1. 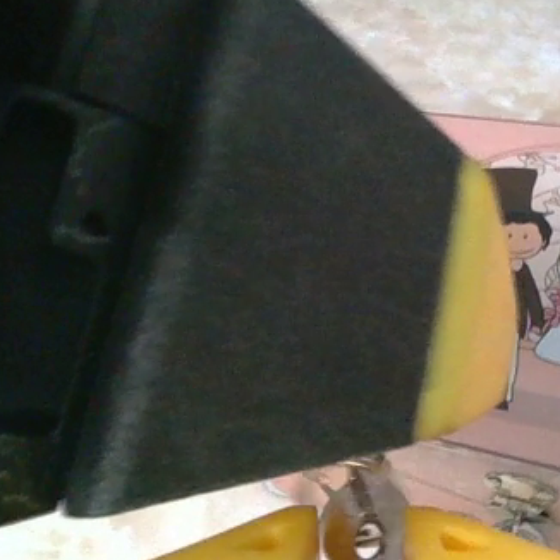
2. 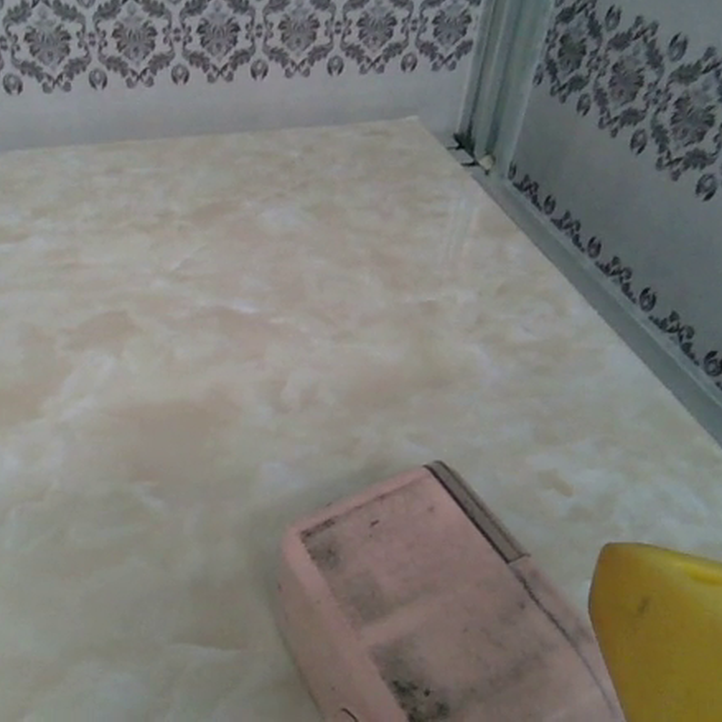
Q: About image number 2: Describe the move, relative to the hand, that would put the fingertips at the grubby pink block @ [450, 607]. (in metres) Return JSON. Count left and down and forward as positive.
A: {"left_m": -0.044, "down_m": 0.056, "forward_m": 0.044}
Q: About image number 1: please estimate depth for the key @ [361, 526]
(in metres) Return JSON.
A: {"answer_m": 0.096}
